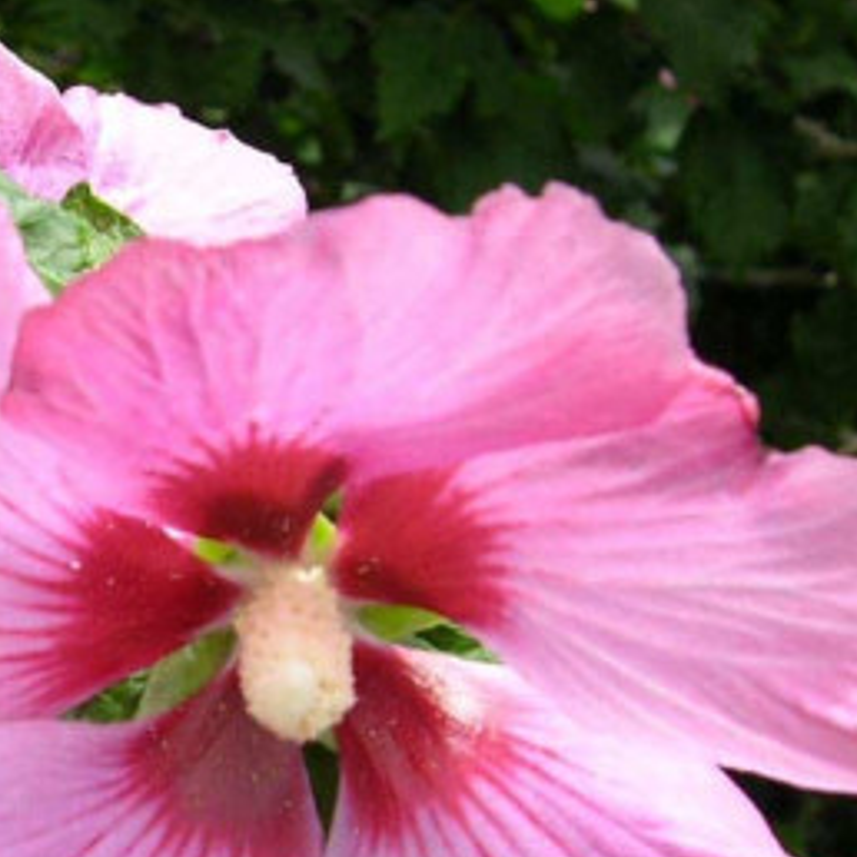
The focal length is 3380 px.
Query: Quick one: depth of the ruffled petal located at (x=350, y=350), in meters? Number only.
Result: 0.25
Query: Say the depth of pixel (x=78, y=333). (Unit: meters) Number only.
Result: 0.25
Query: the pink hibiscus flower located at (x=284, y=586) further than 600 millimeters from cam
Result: Nope
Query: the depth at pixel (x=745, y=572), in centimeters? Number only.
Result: 26
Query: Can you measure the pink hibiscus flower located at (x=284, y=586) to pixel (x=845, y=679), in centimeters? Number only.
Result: 5
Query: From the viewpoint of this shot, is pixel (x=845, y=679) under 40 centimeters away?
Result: Yep
